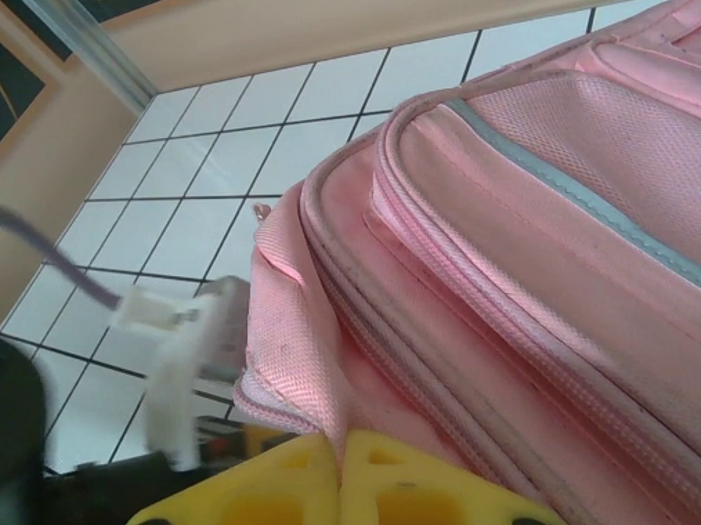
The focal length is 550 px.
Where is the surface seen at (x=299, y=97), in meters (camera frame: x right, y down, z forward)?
(-0.058, -0.186, 0.613)

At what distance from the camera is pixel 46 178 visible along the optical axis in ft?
2.385

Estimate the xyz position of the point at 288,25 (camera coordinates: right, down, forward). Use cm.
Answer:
(-7.4, -28.1, 64.2)

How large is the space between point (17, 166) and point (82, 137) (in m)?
0.103

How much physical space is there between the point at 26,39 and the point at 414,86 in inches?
21.26

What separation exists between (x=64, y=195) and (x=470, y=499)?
806 mm

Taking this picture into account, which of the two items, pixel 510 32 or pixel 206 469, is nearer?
pixel 206 469

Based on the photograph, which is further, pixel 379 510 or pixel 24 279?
pixel 24 279

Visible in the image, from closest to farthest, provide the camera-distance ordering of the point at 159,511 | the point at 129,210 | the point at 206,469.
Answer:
the point at 159,511 < the point at 206,469 < the point at 129,210

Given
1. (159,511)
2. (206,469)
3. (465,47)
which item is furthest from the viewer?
(465,47)

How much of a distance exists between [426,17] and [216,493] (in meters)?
0.585

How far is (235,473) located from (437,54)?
0.529 meters

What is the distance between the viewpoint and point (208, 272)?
51.5 centimetres

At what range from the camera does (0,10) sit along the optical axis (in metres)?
0.676

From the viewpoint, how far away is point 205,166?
624mm

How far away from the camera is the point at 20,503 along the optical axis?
0.130m

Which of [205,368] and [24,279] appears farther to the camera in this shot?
[24,279]

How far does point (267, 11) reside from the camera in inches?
24.98

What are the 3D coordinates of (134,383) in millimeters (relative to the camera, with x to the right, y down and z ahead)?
(-192, 108, 477)

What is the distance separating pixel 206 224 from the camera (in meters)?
0.560

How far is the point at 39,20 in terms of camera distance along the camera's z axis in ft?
2.343

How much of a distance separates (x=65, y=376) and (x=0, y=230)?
273 mm

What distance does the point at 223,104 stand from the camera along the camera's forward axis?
68.7cm
